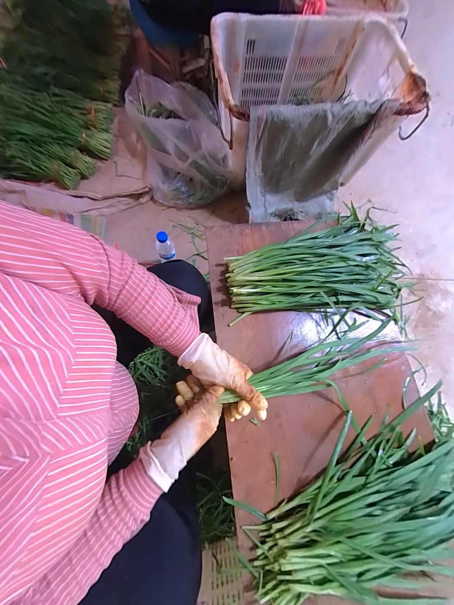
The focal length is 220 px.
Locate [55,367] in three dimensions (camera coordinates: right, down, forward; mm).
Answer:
(-155, 59, 197)

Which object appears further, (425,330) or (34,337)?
(425,330)

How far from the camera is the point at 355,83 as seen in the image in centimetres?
95.6

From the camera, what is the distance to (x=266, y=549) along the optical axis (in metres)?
0.367

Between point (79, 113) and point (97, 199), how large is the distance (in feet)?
1.308

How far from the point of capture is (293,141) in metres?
0.725

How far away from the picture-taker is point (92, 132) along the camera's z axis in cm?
93.3

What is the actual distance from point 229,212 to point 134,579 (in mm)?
1120

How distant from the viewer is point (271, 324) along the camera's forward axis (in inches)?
19.26

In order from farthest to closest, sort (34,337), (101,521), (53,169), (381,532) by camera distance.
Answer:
(53,169), (381,532), (101,521), (34,337)

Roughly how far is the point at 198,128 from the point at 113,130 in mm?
495

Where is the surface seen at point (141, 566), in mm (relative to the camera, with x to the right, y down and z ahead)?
(-138, 425, 351)

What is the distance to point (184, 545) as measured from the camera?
374mm

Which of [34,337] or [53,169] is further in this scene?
[53,169]

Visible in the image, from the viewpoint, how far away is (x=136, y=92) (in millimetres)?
973

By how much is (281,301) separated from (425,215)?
1121 millimetres

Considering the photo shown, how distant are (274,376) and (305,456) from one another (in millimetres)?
181

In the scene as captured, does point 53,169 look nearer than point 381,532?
No

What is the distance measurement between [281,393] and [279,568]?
27.2cm

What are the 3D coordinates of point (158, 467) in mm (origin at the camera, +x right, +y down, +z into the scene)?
(-89, 215, 284)

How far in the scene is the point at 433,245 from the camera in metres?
1.022

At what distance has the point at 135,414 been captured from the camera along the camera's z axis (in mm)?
400

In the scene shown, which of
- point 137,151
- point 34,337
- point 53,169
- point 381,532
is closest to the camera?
point 34,337
